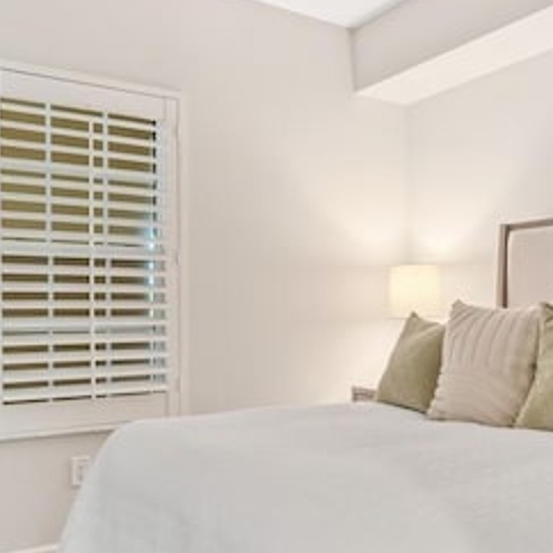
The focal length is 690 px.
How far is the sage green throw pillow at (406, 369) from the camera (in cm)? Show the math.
Endpoints: (432, 320), (399, 407)
Actual span ≈ 33.7 cm
Span in pixels = √((432 - 399)² + (407 - 320)²) = 93 px
Depth = focal length × actual span / span in pixels = 690 × 33.7 / 93 = 250.0 cm
